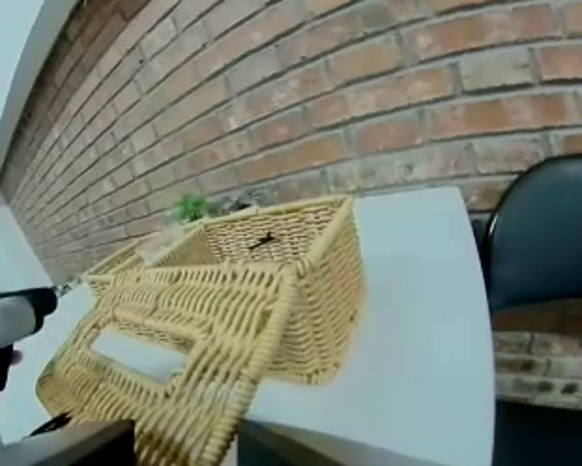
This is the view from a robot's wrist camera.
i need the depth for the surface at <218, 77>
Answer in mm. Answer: It's about 531 millimeters away.
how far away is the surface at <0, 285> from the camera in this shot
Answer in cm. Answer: I'd say 133.0 centimeters.
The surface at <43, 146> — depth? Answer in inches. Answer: Maybe 34.4 inches.
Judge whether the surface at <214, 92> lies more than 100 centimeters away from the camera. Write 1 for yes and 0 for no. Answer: 0
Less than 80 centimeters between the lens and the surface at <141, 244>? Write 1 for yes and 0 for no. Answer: 1
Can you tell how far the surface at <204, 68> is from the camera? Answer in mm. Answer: 530 millimeters, roughly.
